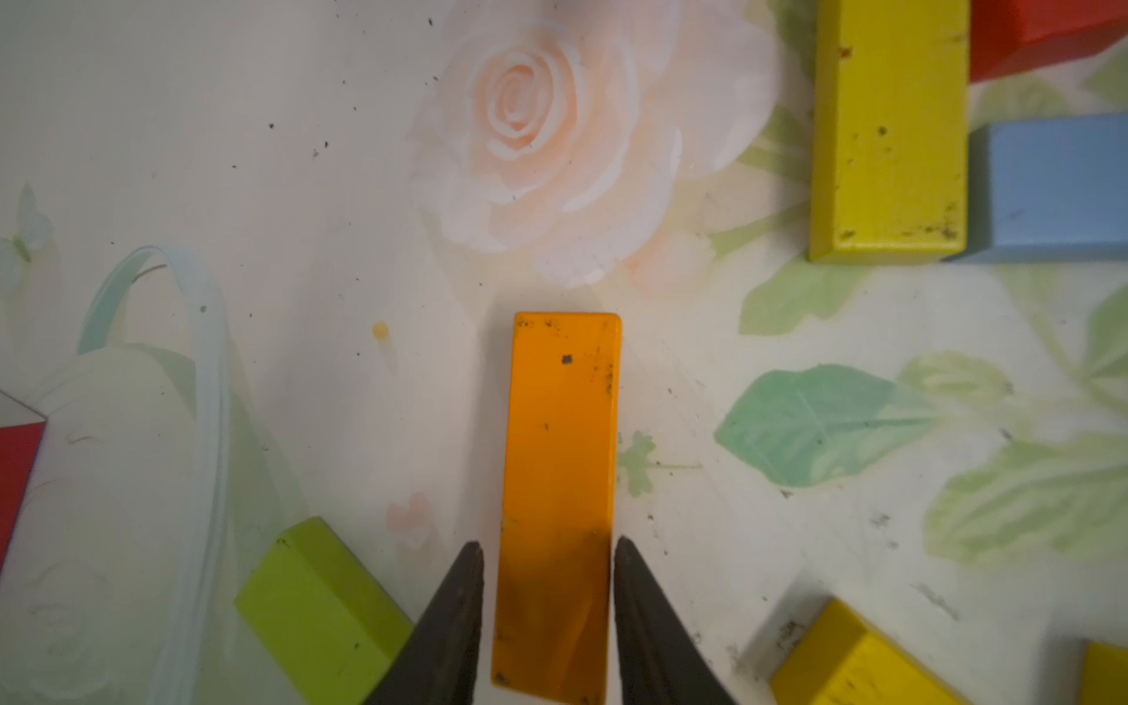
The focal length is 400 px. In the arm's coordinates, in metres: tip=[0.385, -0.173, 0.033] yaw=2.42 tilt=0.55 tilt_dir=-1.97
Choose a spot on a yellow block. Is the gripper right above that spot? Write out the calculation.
Yellow block: pixel (554, 566)
Where the gripper would land: (554, 558)
Error right in the picture ≈ 0.000 m
Error up in the picture ≈ -0.001 m
Picture right, in the arm's axes = (cos(yaw), sin(yaw)) = (cos(2.42), sin(2.42)) = (-0.751, 0.661)
Picture up, in the arm's axes = (-sin(yaw), cos(yaw)) = (-0.661, -0.751)
Move = error right × picture right + error up × picture up = 0.000 × (-0.751, 0.661) + (-0.001) × (-0.661, -0.751) = (0.001, 0.001) m
New position = tip + move = (0.385, -0.173) + (0.001, 0.001) = (0.386, -0.172) m
Distance to move = √(0.001² + 0.001²) = 0.001 m
Lined up (within 0.02 m)? 0.001 < 0.02, so yes
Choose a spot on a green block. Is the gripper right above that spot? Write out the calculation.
Green block: pixel (319, 610)
Where the gripper would land: (554, 558)
Error right in the picture ≈ -0.078 m
Error up in the picture ≈ -0.027 m
Picture right, in the arm's axes = (cos(yaw), sin(yaw)) = (cos(2.42), sin(2.42)) = (-0.751, 0.661)
Picture up, in the arm's axes = (-sin(yaw), cos(yaw)) = (-0.661, -0.751)
Move = error right × picture right + error up × picture up = -0.078 × (-0.751, 0.661) + (-0.027) × (-0.661, -0.751) = (0.076, -0.031) m
New position = tip + move = (0.385, -0.173) + (0.076, -0.031) = (0.461, -0.204) m
Distance to move = √(0.076² + (-0.031)²) = 0.082 m
Lined up (within 0.02 m)? 0.082 ≥ 0.02, so no
